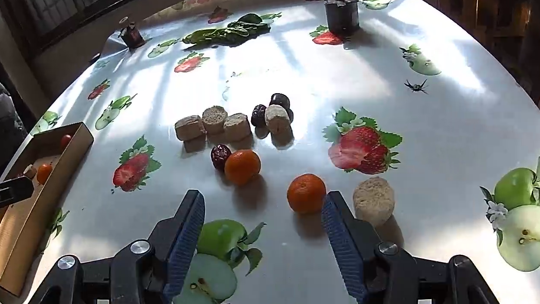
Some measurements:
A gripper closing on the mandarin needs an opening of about 0.035 m.
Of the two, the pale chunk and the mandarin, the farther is the mandarin.
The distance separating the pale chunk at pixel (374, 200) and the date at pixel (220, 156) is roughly 0.149 m.
